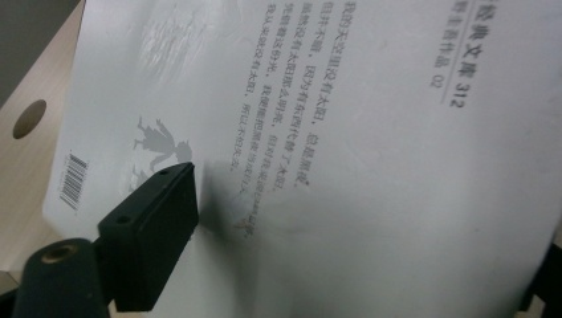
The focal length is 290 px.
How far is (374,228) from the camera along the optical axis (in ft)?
0.219

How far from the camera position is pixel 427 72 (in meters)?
0.063

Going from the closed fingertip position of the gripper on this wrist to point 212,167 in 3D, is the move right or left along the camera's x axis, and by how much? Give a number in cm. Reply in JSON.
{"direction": "left", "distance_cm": 3.3}

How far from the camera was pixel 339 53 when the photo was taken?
73mm

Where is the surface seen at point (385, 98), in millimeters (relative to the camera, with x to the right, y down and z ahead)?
(25, -14, 67)

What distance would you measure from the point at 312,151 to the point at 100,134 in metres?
0.112

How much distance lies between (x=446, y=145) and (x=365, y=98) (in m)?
0.021

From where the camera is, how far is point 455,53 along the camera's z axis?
0.060 m

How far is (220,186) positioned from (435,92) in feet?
0.211

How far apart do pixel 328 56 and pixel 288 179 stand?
0.034 m

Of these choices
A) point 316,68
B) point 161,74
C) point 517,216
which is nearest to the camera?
point 517,216

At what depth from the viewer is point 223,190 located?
90 millimetres

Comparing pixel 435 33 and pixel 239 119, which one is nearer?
pixel 435 33

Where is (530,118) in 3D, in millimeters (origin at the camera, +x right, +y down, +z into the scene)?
(47, -8, 54)

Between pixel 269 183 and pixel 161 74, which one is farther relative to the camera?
pixel 161 74

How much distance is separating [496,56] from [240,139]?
6.5cm

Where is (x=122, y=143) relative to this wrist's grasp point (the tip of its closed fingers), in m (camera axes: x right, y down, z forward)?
(-0.079, -0.013, 0.012)

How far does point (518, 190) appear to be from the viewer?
0.176 feet

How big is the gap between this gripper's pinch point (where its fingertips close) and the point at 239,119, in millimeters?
38

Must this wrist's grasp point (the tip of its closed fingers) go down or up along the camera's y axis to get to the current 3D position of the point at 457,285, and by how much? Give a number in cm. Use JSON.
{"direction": "down", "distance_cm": 1.9}

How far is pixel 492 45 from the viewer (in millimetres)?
57

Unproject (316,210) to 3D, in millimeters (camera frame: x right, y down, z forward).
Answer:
(9, 13, 75)

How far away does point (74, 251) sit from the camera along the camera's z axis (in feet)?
0.189

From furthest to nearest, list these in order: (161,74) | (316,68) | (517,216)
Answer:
1. (161,74)
2. (316,68)
3. (517,216)

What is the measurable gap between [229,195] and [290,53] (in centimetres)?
4.6

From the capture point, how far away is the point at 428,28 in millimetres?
64
